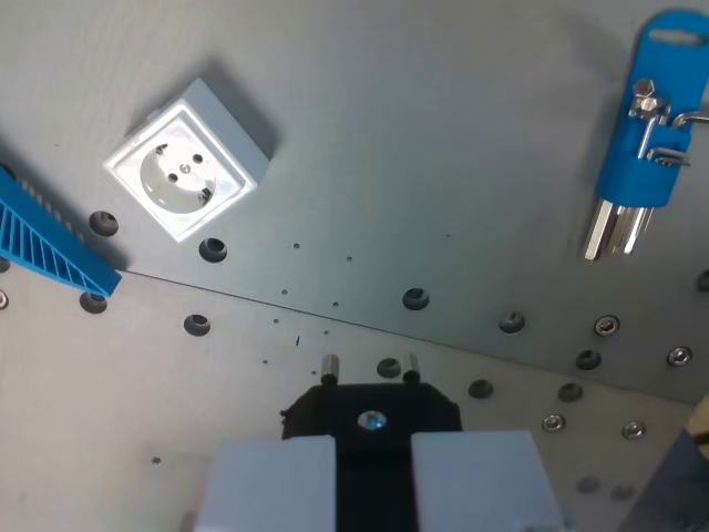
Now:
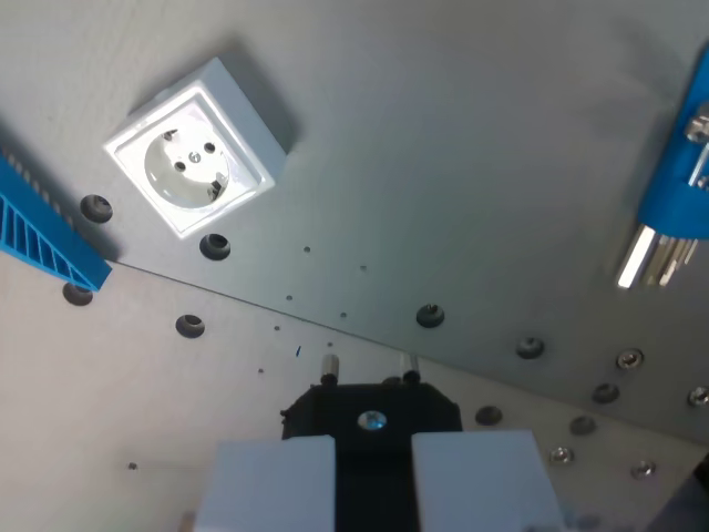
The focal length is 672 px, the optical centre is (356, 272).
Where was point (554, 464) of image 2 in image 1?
[547, 431]
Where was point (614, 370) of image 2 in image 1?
[593, 337]
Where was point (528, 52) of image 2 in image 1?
[479, 50]
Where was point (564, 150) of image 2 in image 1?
[521, 135]
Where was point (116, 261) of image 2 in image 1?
[125, 269]
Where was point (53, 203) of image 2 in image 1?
[65, 221]
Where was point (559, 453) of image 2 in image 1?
[552, 421]
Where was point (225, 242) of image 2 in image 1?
[222, 245]
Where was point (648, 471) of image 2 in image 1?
[639, 432]
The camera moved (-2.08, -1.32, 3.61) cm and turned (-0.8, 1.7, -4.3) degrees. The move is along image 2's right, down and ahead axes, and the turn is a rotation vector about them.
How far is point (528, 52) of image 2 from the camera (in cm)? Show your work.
Match in image 1: (479, 50)
Lens distortion: small
Corrected for the turn = (479, 50) rotated by (0.8, -1.7, 4.3) degrees = (476, 50)
Parallax in x = 476 - 528 = -52 px
Pixels from centre = 476 - 356 = 120 px
Depth = (focal length · move right - pixels from centre · move ahead) / parallax = (672 · (-2.08) - 120 · 3.61) / (-52) = (-1397.76 - 433.2) / (-52) = -1830.96 / (-52) = 35.2 cm
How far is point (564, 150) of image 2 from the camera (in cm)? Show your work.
Match in image 1: (521, 135)
Lens distortion: small
Corrected for the turn = (521, 135) rotated by (0.8, -1.7, 4.3) degrees = (511, 138)
Parallax in x = 511 - 564 = -53 px
Pixels from centre = 511 - 356 = 155 px
Depth = (focal length · move right - pixels from centre · move ahead) / parallax = (672 · (-2.08) - 155 · 3.61) / (-53) = (-1397.76 - 559.55) / (-53) = -1957.31 / (-53) = 36.9 cm
